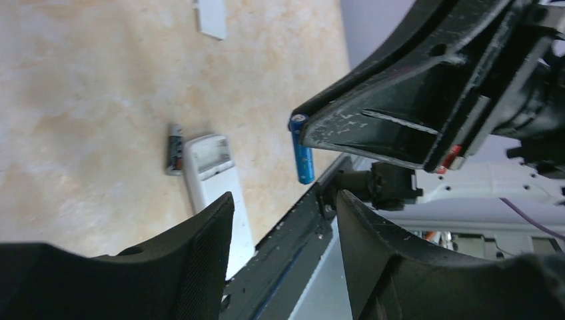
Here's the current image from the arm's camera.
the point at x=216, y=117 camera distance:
29 centimeters
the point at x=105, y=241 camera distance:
19 centimeters
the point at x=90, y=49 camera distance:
19 centimeters
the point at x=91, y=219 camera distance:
18 centimeters
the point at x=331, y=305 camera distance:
51 centimeters
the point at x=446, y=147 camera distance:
16 centimeters
